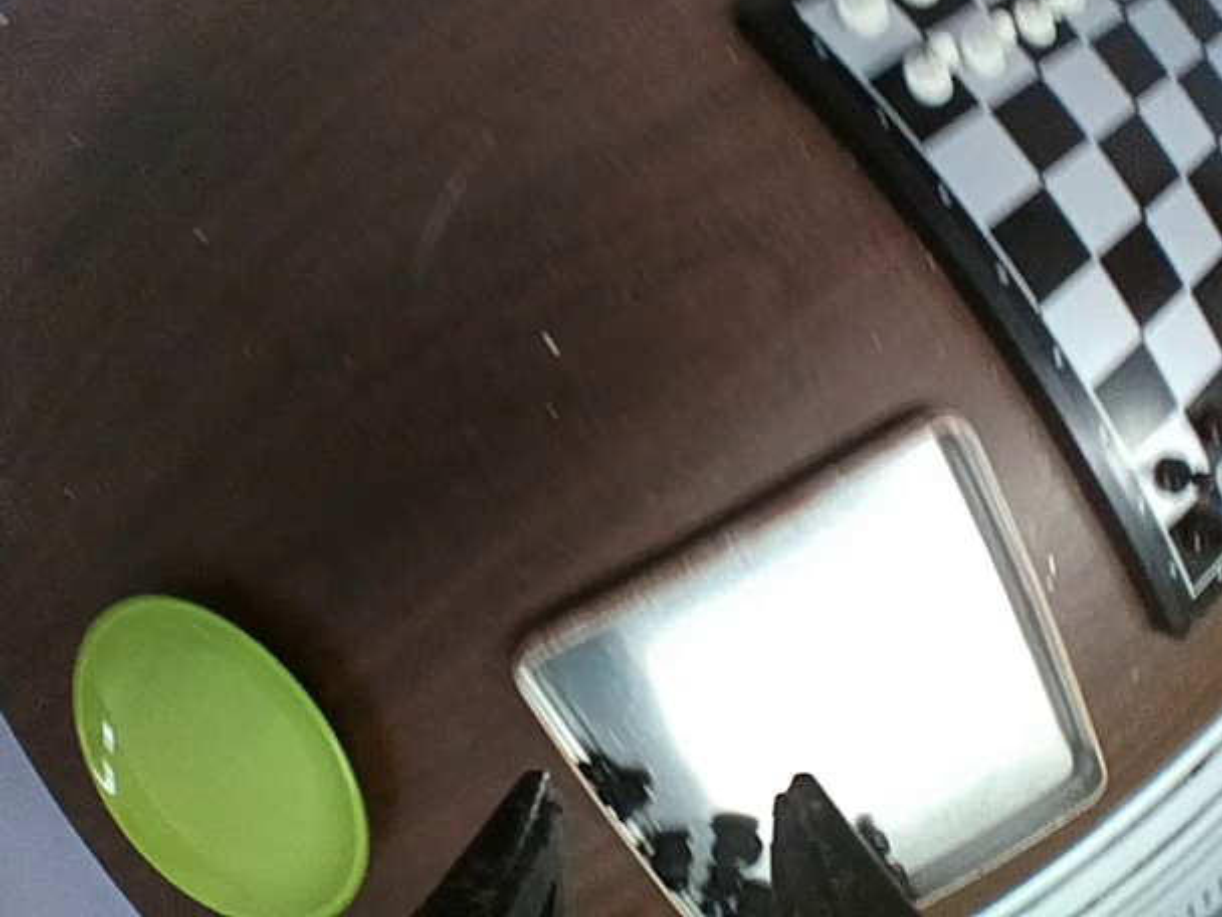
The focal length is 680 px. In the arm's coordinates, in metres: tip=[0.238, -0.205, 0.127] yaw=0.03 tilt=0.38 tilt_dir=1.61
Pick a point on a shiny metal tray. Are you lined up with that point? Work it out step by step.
Shiny metal tray: at (855, 634)
Going straight down, the gripper lands at: (669, 601)
Error right in the picture: about 0.062 m
Error up in the picture: about -0.013 m
Picture right, in the arm's axes = (cos(yaw), sin(yaw)) = (cos(0.03), sin(0.03)) = (1.000, 0.030)
Picture up, in the arm's axes = (-sin(yaw), cos(yaw)) = (-0.030, 1.000)
Move = error right * picture right + error up * picture up = 0.062 * (1.000, 0.030) + (-0.013) * (-0.030, 1.000) = (0.062, -0.011) m
Target = tip + move = (0.238, -0.205) + (0.062, -0.011) = (0.300, -0.216) m
Distance to move = sqrt(0.062^2 + (-0.011)^2) = 0.063 m
Lined up (within 0.02 m)? 0.063 >= 0.02, so no
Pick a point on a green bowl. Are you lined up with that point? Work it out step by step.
Green bowl: at (222, 771)
Going straight down, the gripper lands at: (669, 601)
Error right in the picture: about -0.182 m
Error up in the picture: about -0.083 m
Picture right, in the arm's axes = (cos(yaw), sin(yaw)) = (cos(0.03), sin(0.03)) = (1.000, 0.030)
Picture up, in the arm's axes = (-sin(yaw), cos(yaw)) = (-0.030, 1.000)
Move = error right * picture right + error up * picture up = -0.182 * (1.000, 0.030) + (-0.083) * (-0.030, 1.000) = (-0.180, -0.088) m
Target = tip + move = (0.238, -0.205) + (-0.180, -0.088) = (0.058, -0.293) m
Distance to move = sqrt((-0.180)^2 + (-0.088)^2) = 0.200 m
Lined up (within 0.02 m)? 0.200 >= 0.02, so no
